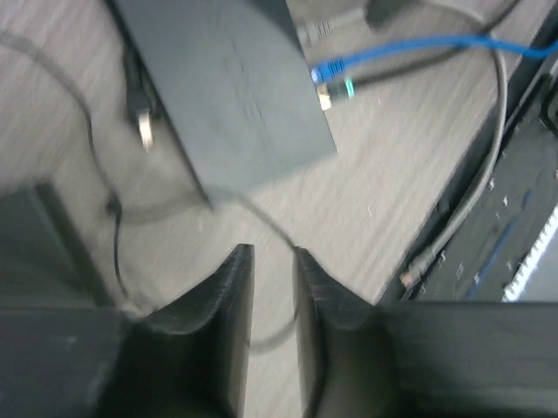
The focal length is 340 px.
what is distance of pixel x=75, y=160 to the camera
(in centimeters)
The camera is 21.3 cm from pixel x=75, y=160.
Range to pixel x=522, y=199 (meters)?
0.360 m or so.
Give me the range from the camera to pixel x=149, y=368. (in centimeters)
Roughly 4.3 cm.
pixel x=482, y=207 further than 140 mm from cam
yes
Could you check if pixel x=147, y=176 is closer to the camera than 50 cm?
yes
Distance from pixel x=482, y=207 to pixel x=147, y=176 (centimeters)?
My estimate is 31.6 cm.
